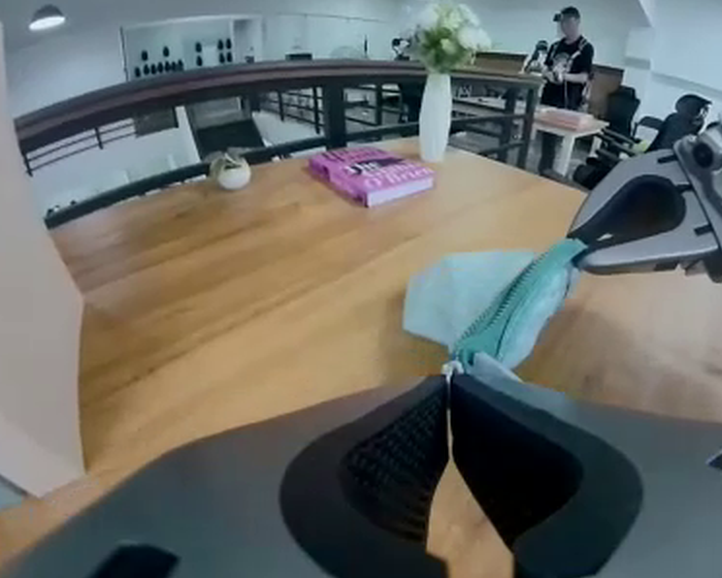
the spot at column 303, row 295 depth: 32.7 cm.
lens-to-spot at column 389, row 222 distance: 43.7 cm.
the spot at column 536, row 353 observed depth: 23.8 cm.
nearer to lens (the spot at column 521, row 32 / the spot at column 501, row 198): The spot at column 501, row 198.
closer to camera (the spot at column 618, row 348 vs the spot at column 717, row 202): The spot at column 717, row 202.
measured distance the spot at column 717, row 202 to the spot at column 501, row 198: 41.1 cm.
